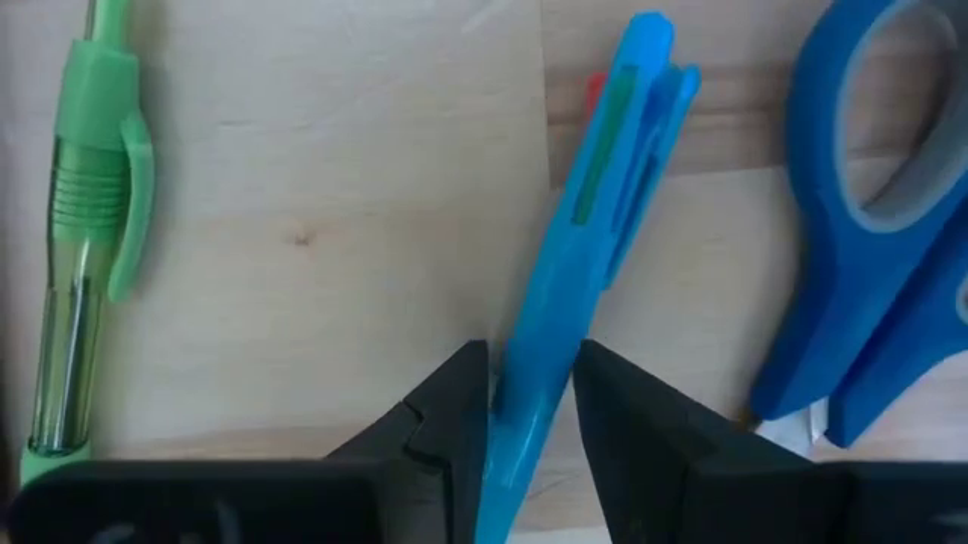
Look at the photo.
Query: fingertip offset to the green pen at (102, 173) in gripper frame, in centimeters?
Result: Approximately 8.0 cm to the left, 4.2 cm up and 0.6 cm back.
